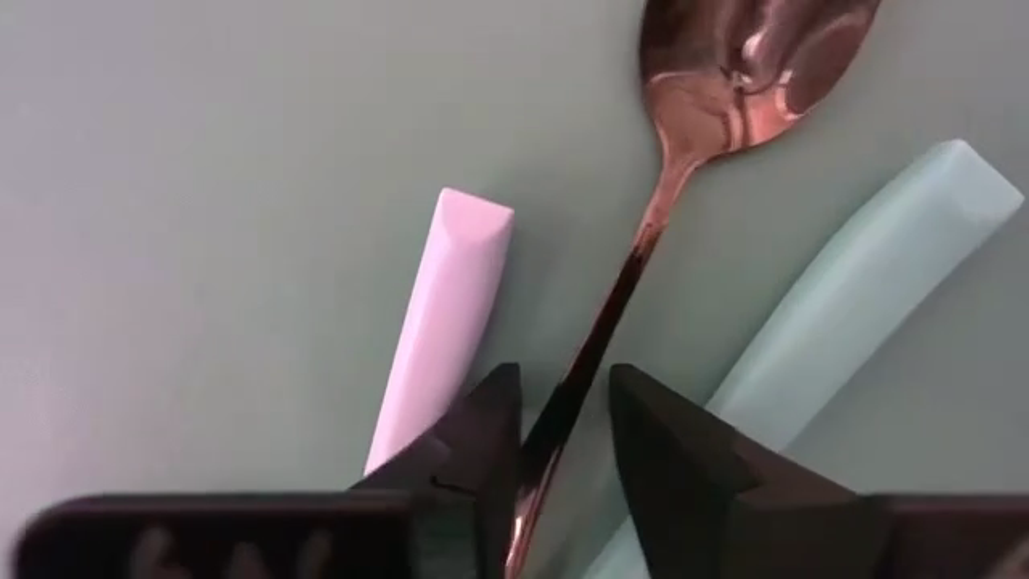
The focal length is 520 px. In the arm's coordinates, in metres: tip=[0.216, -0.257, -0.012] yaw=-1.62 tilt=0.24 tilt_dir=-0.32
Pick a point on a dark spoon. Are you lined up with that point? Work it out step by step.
Dark spoon: pixel (645, 256)
Spot straight below the gripper: (567, 384)
Error right in the picture ≈ 0.015 m
Error up in the picture ≈ 0.028 m
Picture right, in the arm's axes = (cos(yaw), sin(yaw)) = (cos(-1.62), sin(-1.62)) = (-0.049, -0.999)
Picture up, in the arm's axes = (-sin(yaw), cos(yaw)) = (0.999, -0.049)
Move = error right × picture right + error up × picture up = 0.015 × (-0.049, -0.999) + 0.028 × (0.999, -0.049) = (0.027, -0.016) m
Target = tip + move = (0.216, -0.257) + (0.027, -0.016) = (0.243, -0.273) m
Distance to move = √(0.027² + (-0.016)²) = 0.031 m
Lined up (within 0.02 m)? 0.031 ≥ 0.02, so no
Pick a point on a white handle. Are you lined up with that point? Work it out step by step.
White handle: pixel (434, 306)
Spot straight below the gripper: (567, 384)
Error right in the picture ≈ -0.025 m
Error up in the picture ≈ 0.020 m
Picture right, in the arm's axes = (cos(yaw), sin(yaw)) = (cos(-1.62), sin(-1.62)) = (-0.049, -0.999)
Picture up, in the arm's axes = (-sin(yaw), cos(yaw)) = (0.999, -0.049)
Move = error right × picture right + error up × picture up = -0.025 × (-0.049, -0.999) + 0.020 × (0.999, -0.049) = (0.021, 0.024) m
Target = tip + move = (0.216, -0.257) + (0.021, 0.024) = (0.237, -0.233) m
Distance to move = √(0.021² + 0.024²) = 0.032 m
Lined up (within 0.02 m)? 0.032 ≥ 0.02, so no
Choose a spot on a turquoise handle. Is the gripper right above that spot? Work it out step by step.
Turquoise handle: pixel (851, 275)
Spot straight below the gripper: (567, 384)
Error right in the picture ≈ 0.055 m
Error up in the picture ≈ 0.024 m
Picture right, in the arm's axes = (cos(yaw), sin(yaw)) = (cos(-1.62), sin(-1.62)) = (-0.049, -0.999)
Picture up, in the arm's axes = (-sin(yaw), cos(yaw)) = (0.999, -0.049)
Move = error right × picture right + error up × picture up = 0.055 × (-0.049, -0.999) + 0.024 × (0.999, -0.049) = (0.021, -0.056) m
Target = tip + move = (0.216, -0.257) + (0.021, -0.056) = (0.237, -0.313) m
Distance to move = √(0.021² + (-0.056)²) = 0.060 m
Lined up (within 0.02 m)? 0.060 ≥ 0.02, so no
